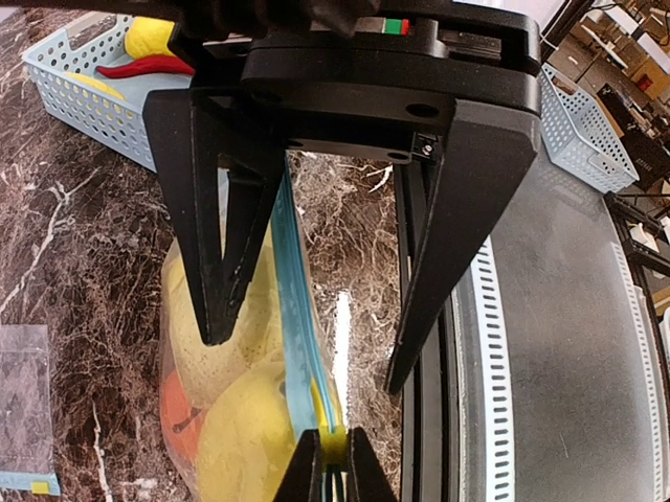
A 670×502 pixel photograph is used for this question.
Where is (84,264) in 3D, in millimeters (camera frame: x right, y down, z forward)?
(-202, 10, 254)

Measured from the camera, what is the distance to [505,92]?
0.211 feet

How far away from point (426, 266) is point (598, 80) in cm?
469.6

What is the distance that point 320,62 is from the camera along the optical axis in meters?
0.07

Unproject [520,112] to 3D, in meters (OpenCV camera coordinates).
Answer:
(0.041, -0.029, 0.064)

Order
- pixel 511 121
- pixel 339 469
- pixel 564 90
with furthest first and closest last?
pixel 564 90 > pixel 339 469 > pixel 511 121

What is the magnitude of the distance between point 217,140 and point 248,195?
0.04 m

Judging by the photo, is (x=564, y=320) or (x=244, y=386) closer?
(x=244, y=386)

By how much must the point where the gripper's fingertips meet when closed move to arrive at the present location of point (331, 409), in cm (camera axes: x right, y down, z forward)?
(-0.1, -0.9, 0.5)

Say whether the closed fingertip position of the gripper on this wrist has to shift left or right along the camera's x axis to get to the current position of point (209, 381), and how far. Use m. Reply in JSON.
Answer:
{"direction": "left", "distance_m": 0.052}

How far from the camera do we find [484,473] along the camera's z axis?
263 millimetres

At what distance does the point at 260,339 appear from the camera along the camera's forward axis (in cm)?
14.2

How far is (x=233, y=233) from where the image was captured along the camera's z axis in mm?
127

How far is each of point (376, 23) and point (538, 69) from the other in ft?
0.13

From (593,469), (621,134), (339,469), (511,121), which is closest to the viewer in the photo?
(511,121)

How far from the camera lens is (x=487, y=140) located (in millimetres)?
66

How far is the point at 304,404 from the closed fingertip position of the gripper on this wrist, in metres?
0.02

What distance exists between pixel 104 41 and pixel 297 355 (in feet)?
1.49

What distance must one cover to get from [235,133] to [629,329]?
62.6cm

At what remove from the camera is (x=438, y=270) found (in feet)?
0.26

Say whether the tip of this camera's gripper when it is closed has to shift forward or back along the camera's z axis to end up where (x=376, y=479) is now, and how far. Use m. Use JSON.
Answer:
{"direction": "back", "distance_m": 0.027}

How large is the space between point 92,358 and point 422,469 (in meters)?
0.28

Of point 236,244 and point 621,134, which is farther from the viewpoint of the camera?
point 621,134

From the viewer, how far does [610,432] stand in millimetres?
321

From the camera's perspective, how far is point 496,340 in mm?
335

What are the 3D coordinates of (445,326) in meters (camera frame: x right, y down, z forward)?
(0.114, 0.071, 0.326)

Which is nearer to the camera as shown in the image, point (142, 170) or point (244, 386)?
point (244, 386)
